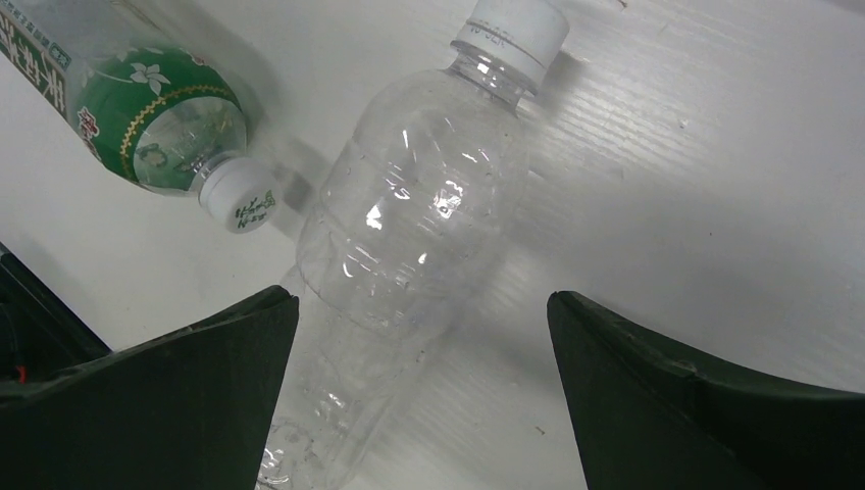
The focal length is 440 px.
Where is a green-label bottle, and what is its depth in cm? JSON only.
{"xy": [148, 104], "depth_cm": 17.1}
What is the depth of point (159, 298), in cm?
26.7
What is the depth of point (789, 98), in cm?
14.2
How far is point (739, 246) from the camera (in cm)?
15.1
